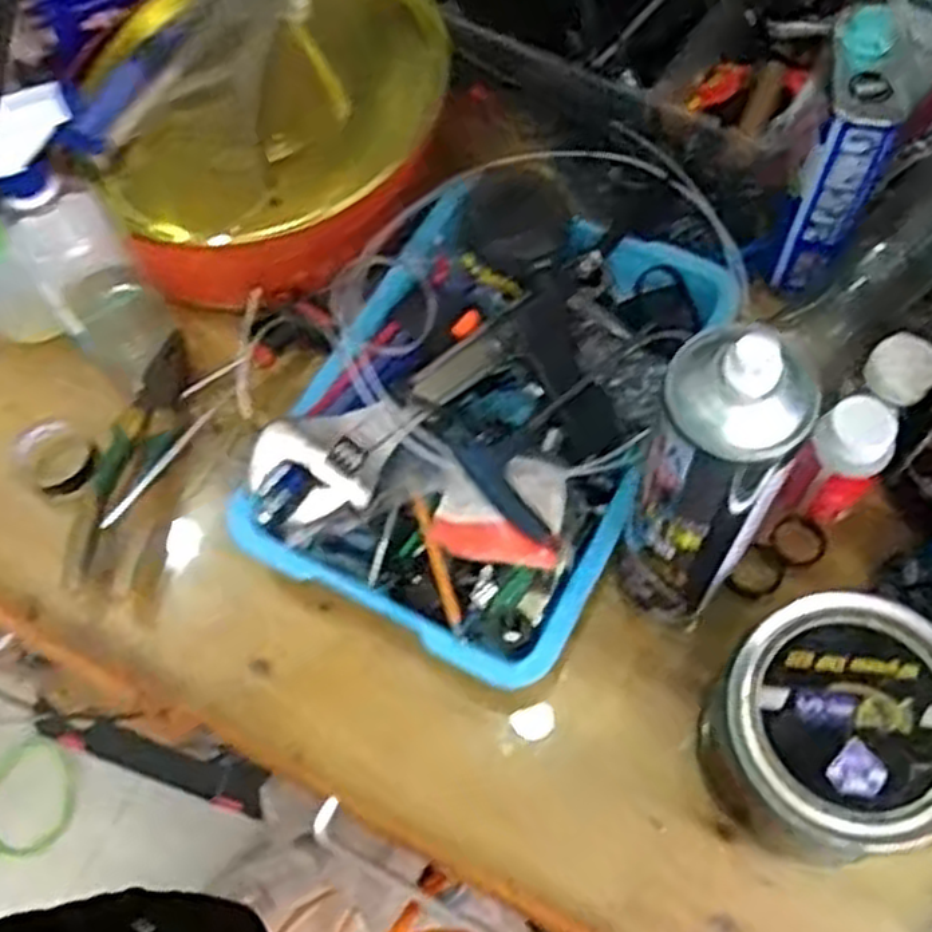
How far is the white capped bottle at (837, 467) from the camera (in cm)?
59.8
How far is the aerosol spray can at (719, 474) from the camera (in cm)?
49.5
